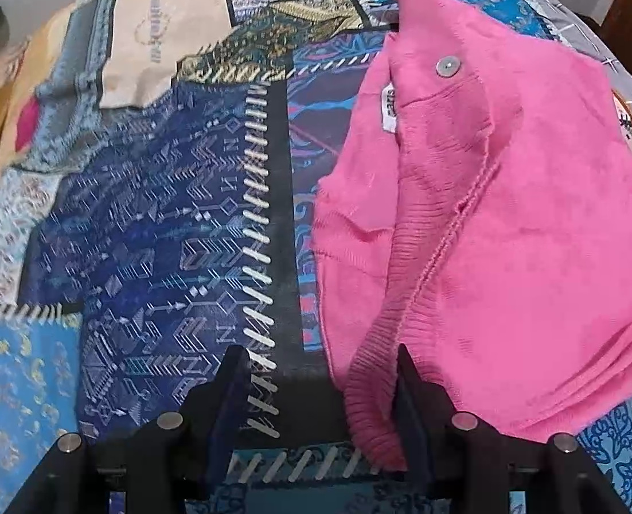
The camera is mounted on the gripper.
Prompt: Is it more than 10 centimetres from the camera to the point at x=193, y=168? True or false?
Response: True

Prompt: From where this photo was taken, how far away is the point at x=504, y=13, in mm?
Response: 330 millimetres

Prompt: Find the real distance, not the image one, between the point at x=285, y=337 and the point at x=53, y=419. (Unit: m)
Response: 0.17 metres

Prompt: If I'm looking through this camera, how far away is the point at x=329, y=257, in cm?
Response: 16 centimetres

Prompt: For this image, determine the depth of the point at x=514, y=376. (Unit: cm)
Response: 12 centimetres

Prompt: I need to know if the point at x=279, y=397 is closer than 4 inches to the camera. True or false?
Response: False

